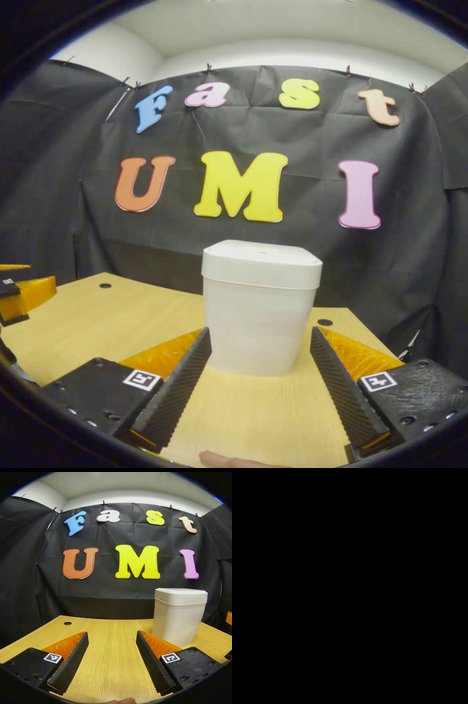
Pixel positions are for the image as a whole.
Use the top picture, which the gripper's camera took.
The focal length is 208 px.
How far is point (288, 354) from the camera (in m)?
0.35
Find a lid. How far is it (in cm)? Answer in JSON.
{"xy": [262, 263], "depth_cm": 31.3}
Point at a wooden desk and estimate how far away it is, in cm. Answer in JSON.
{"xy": [106, 325], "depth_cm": 41.9}
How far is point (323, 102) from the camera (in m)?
0.74
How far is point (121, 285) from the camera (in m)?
0.72
